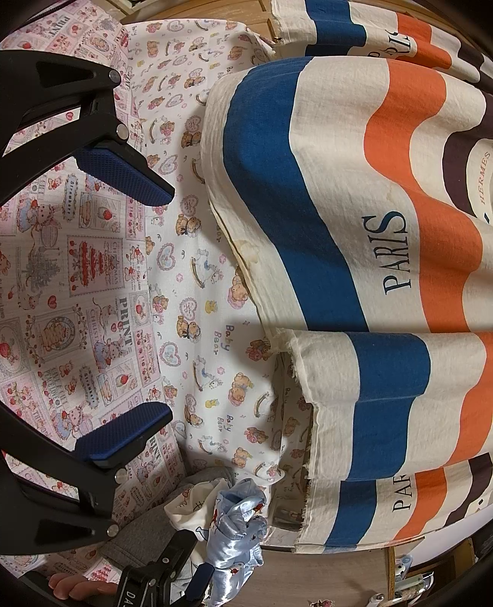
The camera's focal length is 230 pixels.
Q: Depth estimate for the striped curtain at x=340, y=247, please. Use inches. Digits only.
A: 7.6
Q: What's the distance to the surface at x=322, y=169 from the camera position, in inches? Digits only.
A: 5.8
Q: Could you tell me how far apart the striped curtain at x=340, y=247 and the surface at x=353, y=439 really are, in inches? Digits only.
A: 7.5
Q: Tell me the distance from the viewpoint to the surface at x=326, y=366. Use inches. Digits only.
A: 6.1
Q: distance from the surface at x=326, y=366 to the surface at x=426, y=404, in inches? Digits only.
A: 5.3
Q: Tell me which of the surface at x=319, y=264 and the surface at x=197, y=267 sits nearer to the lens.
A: surface at x=319, y=264
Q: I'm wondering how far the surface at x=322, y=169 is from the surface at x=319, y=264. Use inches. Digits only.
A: 4.0
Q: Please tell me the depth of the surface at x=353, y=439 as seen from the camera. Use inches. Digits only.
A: 7.3
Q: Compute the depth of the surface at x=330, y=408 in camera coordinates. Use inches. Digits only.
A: 7.8
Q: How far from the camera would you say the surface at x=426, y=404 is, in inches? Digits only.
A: 6.3
